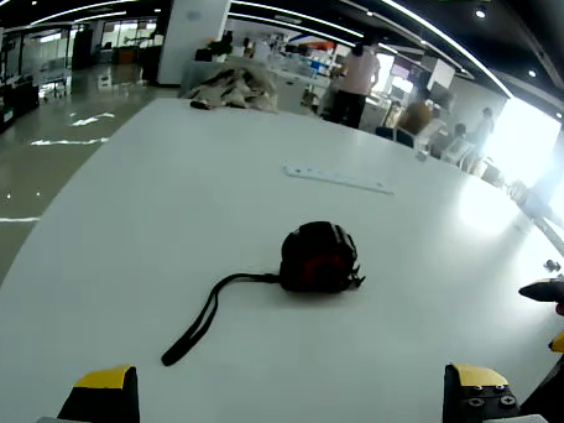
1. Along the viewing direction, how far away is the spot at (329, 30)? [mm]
5601 millimetres or so.
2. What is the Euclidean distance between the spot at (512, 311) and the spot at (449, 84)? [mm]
They're about 7176 millimetres apart.
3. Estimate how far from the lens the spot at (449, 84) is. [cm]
525.3 centimetres, roughly.
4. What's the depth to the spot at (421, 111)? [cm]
276.2 centimetres or so.
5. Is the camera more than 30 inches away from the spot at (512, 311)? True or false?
False.
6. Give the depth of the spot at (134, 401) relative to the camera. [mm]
It's roughly 72 millimetres from the lens.
